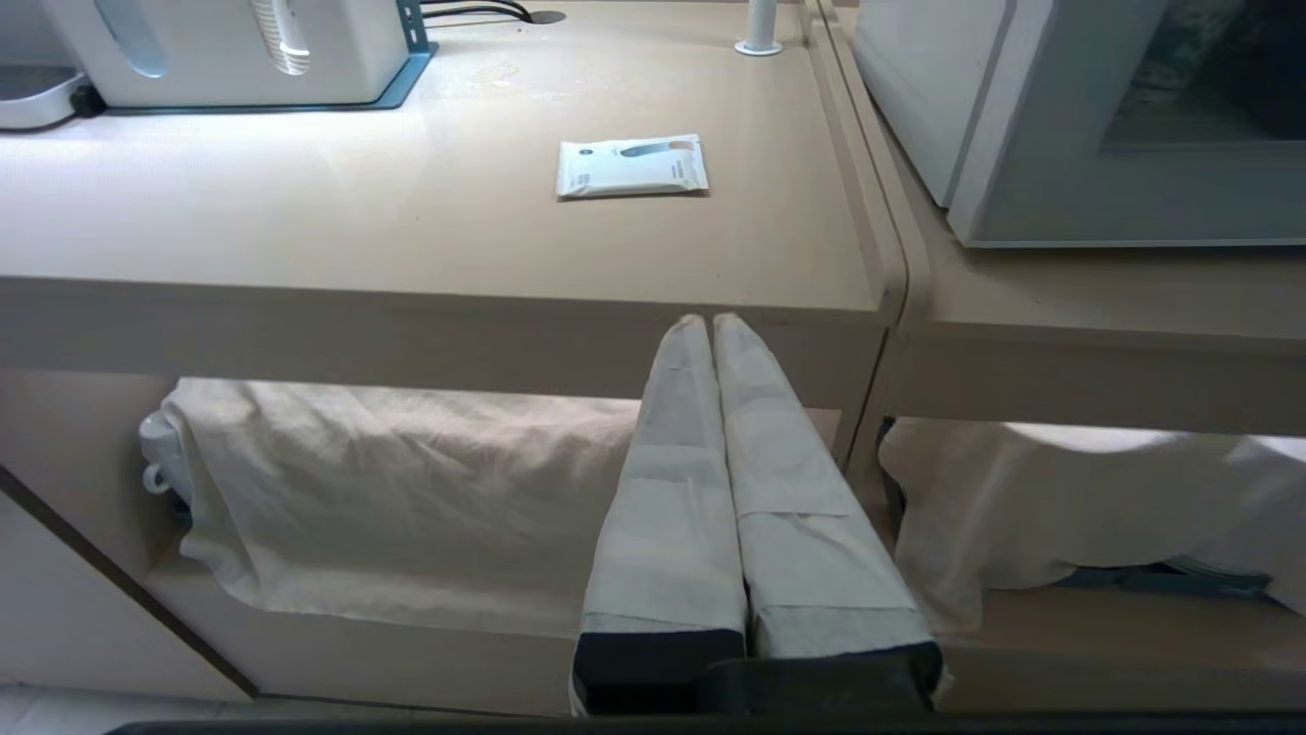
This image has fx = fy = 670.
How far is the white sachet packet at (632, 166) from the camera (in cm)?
56.8
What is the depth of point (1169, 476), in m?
0.689
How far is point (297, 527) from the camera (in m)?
0.850
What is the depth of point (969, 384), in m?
0.467
